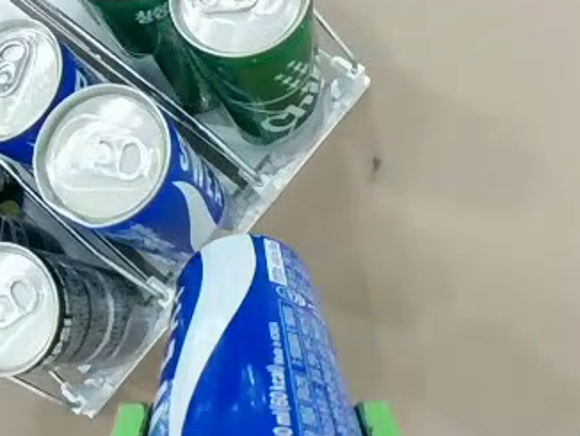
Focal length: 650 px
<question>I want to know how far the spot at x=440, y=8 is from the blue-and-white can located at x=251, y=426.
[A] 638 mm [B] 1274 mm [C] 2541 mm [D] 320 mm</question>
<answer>[D] 320 mm</answer>
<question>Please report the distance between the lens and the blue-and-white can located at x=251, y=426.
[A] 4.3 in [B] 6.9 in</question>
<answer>[A] 4.3 in</answer>
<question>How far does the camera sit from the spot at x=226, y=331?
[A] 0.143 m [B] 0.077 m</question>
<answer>[A] 0.143 m</answer>
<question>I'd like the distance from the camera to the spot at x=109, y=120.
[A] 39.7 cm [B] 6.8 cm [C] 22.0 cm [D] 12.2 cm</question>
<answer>[C] 22.0 cm</answer>
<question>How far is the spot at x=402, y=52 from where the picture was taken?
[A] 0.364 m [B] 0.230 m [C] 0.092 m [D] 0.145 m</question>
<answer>[A] 0.364 m</answer>
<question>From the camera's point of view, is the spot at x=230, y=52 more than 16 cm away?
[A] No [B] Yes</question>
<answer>[B] Yes</answer>
